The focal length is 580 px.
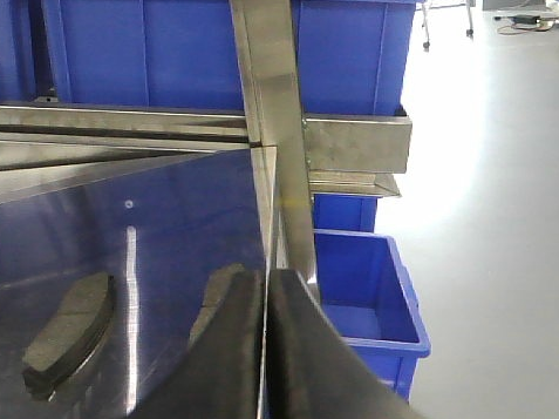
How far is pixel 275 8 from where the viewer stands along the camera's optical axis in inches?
23.24

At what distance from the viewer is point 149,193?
587 millimetres

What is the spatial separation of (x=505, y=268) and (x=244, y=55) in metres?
1.516

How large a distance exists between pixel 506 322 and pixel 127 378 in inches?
59.36

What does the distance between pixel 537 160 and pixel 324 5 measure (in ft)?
7.039

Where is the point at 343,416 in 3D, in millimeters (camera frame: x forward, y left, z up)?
(71, -8, -24)

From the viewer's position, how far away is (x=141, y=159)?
67.6 cm

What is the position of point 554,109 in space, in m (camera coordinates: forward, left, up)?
(3.059, -1.431, 0.522)

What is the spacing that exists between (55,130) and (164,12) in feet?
0.657

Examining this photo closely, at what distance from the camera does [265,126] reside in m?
0.655

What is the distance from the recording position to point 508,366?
59.81 inches

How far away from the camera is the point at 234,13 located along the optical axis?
0.598 m

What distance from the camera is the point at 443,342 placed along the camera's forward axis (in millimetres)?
1607

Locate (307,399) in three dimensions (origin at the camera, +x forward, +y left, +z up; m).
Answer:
(0.075, -0.003, -0.024)

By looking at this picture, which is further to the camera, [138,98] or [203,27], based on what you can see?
[138,98]

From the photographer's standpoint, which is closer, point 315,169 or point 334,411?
point 334,411

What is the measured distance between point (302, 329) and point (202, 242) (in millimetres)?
401

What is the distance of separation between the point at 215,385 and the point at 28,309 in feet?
1.289

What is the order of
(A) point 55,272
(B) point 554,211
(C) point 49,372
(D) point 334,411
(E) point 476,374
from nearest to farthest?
(D) point 334,411, (C) point 49,372, (A) point 55,272, (E) point 476,374, (B) point 554,211

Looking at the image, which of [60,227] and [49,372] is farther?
[60,227]

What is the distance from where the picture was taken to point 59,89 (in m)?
0.741

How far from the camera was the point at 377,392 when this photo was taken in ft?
0.255

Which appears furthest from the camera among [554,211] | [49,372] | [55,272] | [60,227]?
[554,211]
